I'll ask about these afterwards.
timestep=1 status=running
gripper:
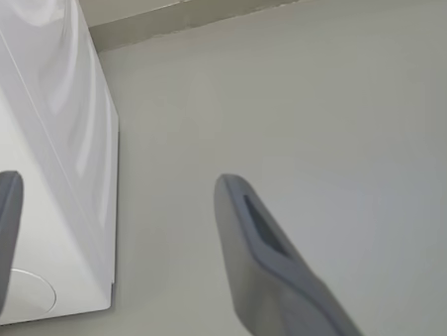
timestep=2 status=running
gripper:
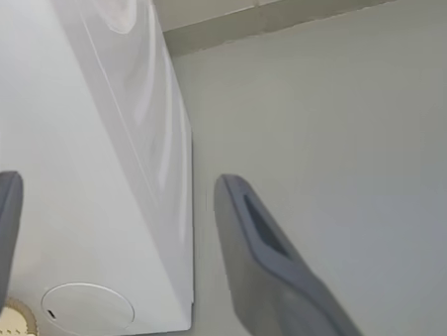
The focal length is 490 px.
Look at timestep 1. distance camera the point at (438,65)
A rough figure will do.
83 centimeters
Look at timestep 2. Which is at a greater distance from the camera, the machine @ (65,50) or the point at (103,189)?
The point at (103,189)
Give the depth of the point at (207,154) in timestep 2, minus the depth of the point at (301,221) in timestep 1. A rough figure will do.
17 centimeters
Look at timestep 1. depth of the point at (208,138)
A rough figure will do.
80 centimeters
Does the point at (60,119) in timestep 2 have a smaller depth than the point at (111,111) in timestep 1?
Yes
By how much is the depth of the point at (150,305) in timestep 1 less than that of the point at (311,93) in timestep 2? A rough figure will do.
29 centimeters
